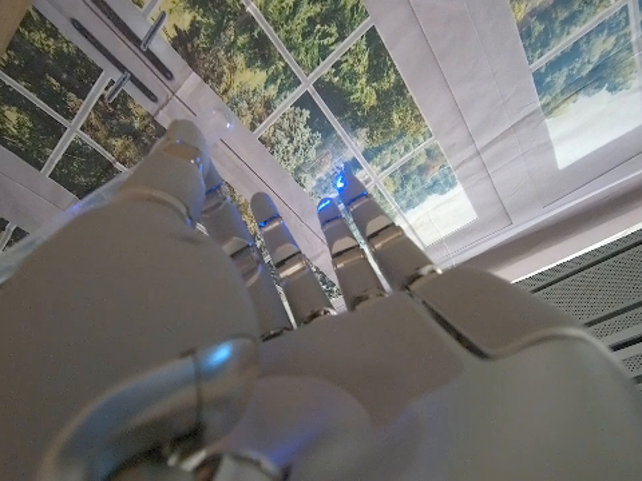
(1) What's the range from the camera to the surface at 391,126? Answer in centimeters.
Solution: 49.6 centimeters
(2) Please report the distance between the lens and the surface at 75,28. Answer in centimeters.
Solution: 39.7 centimeters
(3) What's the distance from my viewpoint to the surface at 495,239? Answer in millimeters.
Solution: 639 millimeters
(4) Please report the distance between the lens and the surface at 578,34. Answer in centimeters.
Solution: 43.0 centimeters
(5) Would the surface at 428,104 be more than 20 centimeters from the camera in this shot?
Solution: yes
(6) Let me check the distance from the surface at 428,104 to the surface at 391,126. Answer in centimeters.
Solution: 6.2 centimeters
